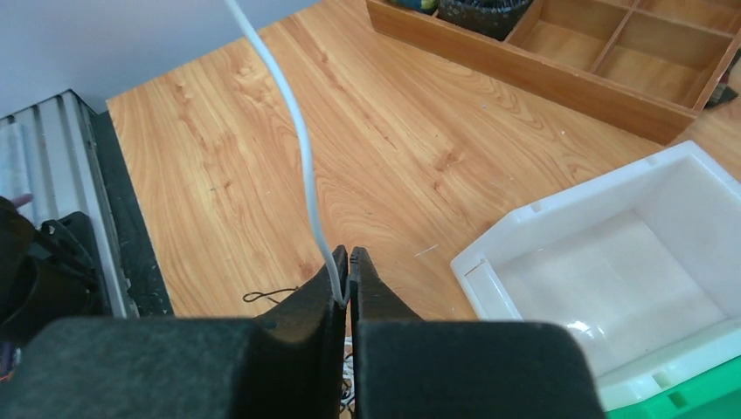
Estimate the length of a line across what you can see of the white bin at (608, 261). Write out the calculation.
Actual size ≈ 12.3 cm
Edges: (579, 185), (661, 390)
Size in pixels = √((661 - 579)² + (390 - 185)²) = 221 px
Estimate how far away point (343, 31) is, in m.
0.481
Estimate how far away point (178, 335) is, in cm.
3.3
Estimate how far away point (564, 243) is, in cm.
31.0
